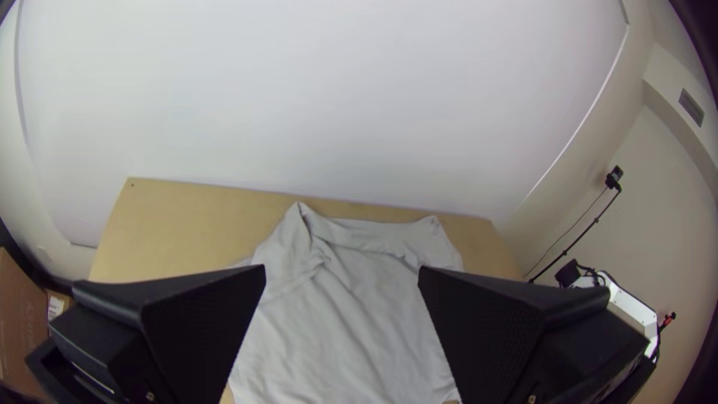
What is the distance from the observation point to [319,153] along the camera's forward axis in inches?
22.70

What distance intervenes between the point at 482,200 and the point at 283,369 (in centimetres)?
88.6

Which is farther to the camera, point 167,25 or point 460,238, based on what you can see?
point 460,238

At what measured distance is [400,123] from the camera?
1.867ft

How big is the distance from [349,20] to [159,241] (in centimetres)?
53.5

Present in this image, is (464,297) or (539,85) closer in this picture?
(464,297)

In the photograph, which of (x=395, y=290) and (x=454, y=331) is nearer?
(x=454, y=331)

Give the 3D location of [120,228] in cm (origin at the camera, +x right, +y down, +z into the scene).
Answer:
(-44.2, 4.7, 37.1)

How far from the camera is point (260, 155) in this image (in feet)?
1.765

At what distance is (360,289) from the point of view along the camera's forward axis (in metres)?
0.503

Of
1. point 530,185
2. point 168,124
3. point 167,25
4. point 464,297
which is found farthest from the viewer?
point 530,185

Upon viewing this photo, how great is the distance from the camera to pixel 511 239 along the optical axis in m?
1.288

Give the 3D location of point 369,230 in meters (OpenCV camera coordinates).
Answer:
(0.065, 0.064, 0.639)

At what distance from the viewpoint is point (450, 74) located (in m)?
0.493

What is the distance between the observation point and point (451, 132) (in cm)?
62.2

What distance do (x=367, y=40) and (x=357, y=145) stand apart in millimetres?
246

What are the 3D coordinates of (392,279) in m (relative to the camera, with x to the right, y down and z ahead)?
(0.110, 0.165, 0.552)

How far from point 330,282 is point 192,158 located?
395 mm

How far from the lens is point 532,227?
4.182 feet

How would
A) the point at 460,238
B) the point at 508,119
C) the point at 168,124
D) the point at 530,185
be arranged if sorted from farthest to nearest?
the point at 530,185 > the point at 460,238 > the point at 508,119 > the point at 168,124

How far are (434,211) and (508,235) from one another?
72.7cm

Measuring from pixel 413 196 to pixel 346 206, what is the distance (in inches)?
8.85

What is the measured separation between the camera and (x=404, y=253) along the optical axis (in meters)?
0.623
